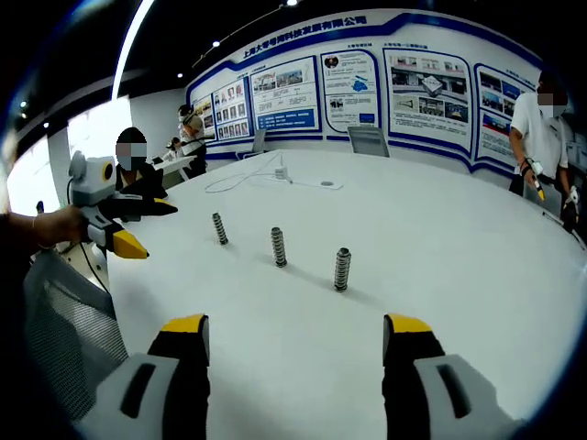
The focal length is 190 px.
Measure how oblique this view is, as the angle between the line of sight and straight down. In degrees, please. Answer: 62
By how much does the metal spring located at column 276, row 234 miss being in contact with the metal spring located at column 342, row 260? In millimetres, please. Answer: 77
